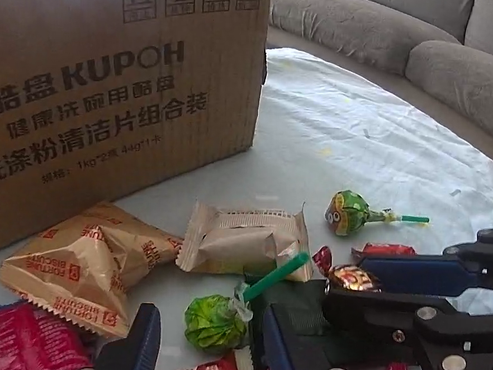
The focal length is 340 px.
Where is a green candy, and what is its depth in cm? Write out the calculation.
Position in the image: (216, 328)
Endpoints: (185, 324), (244, 322)
Size in the image = sqrt((244 - 185)^2 + (324 - 322)^2) = 59 px
Real size: about 2.4 cm
Distance = focal length * real size / size in the image = 340 * 2.4 / 59 = 13.8 cm
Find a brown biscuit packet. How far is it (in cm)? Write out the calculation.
Position in the image: (222, 240)
Endpoints: (185, 236), (308, 247)
Size in the image = sqrt((308 - 185)^2 + (247 - 236)^2) = 123 px
Real size: about 5.9 cm
Distance = focal length * real size / size in the image = 340 * 5.9 / 123 = 16.3 cm
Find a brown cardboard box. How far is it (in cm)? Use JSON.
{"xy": [39, 88], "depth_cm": 13.3}
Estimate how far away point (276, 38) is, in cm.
107.2
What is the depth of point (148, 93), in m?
0.169
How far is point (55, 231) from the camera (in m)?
0.142
